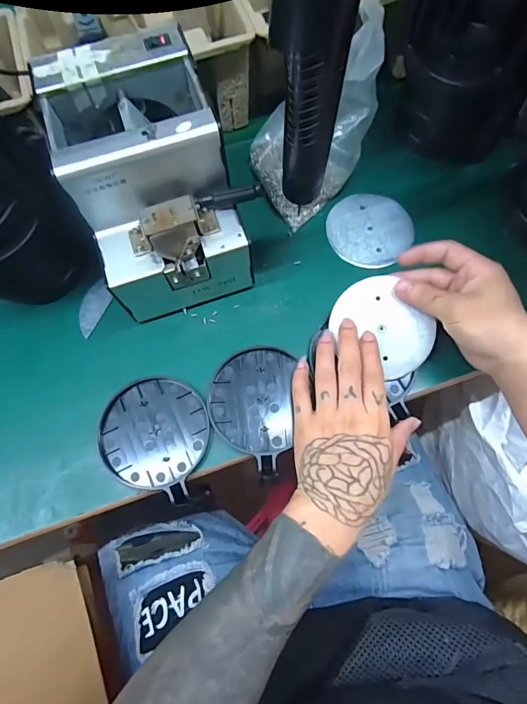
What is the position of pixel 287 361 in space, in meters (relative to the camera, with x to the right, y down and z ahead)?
(0.023, 0.009, 0.371)

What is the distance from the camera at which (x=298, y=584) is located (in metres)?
0.27

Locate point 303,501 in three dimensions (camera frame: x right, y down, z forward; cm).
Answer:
(3.1, 11.6, 30.1)

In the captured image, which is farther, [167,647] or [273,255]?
[273,255]

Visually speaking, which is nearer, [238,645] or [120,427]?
[238,645]

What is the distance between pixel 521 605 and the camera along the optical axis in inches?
22.58

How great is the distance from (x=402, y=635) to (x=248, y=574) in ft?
0.57

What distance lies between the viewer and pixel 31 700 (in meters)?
0.33

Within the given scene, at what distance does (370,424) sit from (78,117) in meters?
0.35

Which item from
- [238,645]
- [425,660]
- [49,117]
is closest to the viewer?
[238,645]

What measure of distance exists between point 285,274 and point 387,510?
12.33 inches

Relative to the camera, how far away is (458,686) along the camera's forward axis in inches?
12.18

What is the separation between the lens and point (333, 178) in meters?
0.42

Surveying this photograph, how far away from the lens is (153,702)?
243 millimetres

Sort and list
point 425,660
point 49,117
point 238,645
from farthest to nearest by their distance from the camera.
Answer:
point 425,660, point 49,117, point 238,645

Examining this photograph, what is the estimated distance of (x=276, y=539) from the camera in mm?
290

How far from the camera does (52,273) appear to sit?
0.38 meters

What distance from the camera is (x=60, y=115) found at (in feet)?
1.04

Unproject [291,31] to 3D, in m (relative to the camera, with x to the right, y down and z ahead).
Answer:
(0.015, -0.173, 0.209)

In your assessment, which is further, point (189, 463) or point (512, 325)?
point (189, 463)

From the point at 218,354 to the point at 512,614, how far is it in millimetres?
599

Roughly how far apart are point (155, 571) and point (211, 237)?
397 millimetres

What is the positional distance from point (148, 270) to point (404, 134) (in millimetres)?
337
